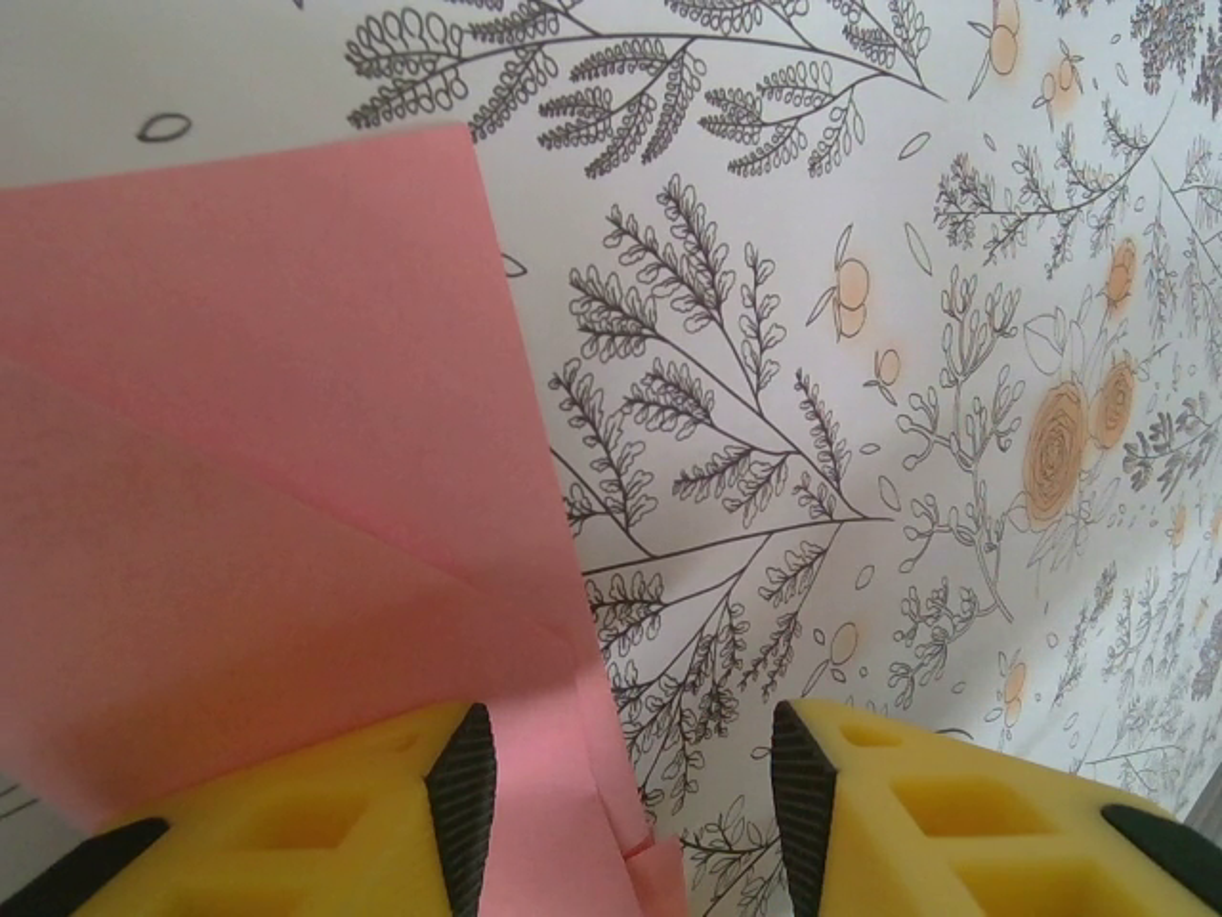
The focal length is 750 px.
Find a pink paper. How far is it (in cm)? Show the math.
Position in the image: (294, 314)
Edge pixels: (21, 596), (561, 516)
Apparent size = √((561 - 21)² + (596 - 516)²) = 546 px
Real size ≈ 5.5 cm
Distance from the camera = focal length × real size / apparent size = 750 × 5.5 / 546 = 7.6 cm
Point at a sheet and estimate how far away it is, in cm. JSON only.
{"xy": [863, 268], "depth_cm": 13.1}
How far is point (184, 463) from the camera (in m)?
0.07
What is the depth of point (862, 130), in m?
0.12
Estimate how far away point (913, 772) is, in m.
0.07
